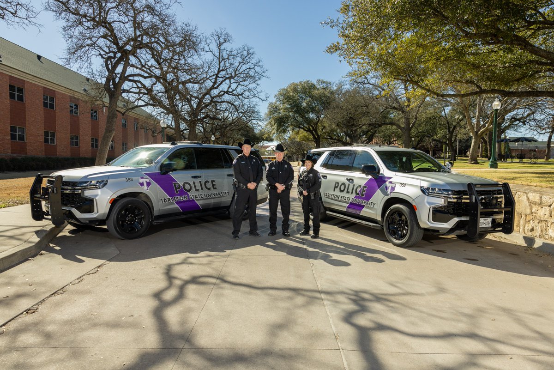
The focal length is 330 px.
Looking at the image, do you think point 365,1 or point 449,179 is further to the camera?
point 365,1

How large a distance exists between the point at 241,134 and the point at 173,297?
180 feet

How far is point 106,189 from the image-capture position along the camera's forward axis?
6133 mm

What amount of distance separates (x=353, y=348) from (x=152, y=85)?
22.7 meters

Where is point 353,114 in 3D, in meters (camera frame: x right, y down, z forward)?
(7.66, -6.99, 33.12)

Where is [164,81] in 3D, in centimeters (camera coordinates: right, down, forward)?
(-717, -662, 2119)

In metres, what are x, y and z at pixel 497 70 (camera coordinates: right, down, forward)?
(8.87, -4.58, 13.34)

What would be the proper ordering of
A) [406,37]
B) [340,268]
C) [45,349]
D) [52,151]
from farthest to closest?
[52,151], [406,37], [340,268], [45,349]

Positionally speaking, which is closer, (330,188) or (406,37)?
(330,188)

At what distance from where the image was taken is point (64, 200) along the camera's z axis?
618 cm

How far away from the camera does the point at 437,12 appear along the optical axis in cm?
956

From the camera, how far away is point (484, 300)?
13.2ft

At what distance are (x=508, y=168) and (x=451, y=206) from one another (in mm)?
15989

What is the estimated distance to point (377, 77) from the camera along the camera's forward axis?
73.8 ft

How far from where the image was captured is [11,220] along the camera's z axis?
7488 millimetres

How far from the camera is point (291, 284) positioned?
171 inches

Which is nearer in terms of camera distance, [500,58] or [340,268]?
[340,268]

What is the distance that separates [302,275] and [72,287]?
3018 millimetres

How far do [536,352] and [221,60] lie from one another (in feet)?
97.9

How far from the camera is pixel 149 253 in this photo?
18.7 feet

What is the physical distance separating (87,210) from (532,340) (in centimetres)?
660

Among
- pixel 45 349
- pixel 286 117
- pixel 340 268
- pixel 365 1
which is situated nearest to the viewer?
pixel 45 349

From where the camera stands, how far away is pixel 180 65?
20156 millimetres
